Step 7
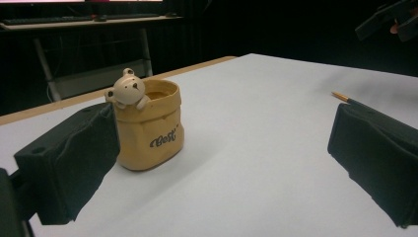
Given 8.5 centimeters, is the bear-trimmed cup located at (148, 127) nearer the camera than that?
no
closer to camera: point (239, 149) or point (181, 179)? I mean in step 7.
point (181, 179)
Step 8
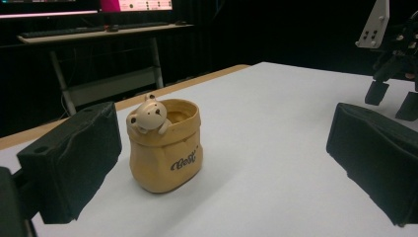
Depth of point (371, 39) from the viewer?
31.5 centimeters
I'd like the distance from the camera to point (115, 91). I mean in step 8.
180.7 centimeters
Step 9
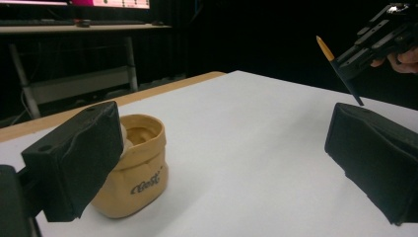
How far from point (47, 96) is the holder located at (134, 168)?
173.9 centimeters
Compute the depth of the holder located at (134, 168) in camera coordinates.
19.5 centimeters
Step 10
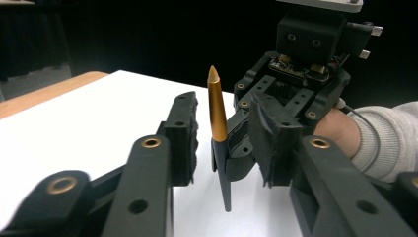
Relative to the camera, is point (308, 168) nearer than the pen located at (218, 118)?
yes
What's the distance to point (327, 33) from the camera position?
15.1 centimeters
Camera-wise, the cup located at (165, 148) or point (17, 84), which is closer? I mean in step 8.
the cup located at (165, 148)
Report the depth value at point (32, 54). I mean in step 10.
201.7 centimeters
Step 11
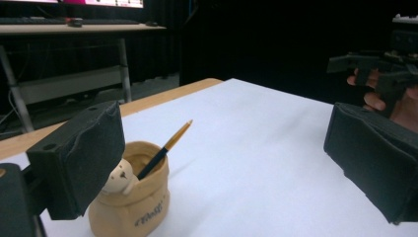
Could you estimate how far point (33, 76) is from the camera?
161.5 centimeters
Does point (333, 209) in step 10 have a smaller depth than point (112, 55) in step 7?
yes
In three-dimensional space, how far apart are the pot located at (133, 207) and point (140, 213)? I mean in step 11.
1.2 centimeters
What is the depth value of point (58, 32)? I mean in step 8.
132.8 centimeters
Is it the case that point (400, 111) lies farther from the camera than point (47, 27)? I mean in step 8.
no
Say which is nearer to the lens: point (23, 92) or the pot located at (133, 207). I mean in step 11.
the pot located at (133, 207)
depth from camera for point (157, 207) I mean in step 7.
18.9 centimeters
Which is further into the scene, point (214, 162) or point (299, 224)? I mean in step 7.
point (214, 162)
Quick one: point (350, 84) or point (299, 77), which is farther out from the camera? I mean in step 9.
point (299, 77)
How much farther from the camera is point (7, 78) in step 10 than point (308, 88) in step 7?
144.4 centimeters
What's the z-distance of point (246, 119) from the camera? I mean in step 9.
42.1 centimeters
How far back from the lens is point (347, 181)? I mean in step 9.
27.1 centimeters
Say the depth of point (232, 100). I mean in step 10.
51.0 centimeters
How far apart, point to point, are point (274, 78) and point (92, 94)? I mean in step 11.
186.7 centimeters
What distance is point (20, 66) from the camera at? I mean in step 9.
129.7 centimeters
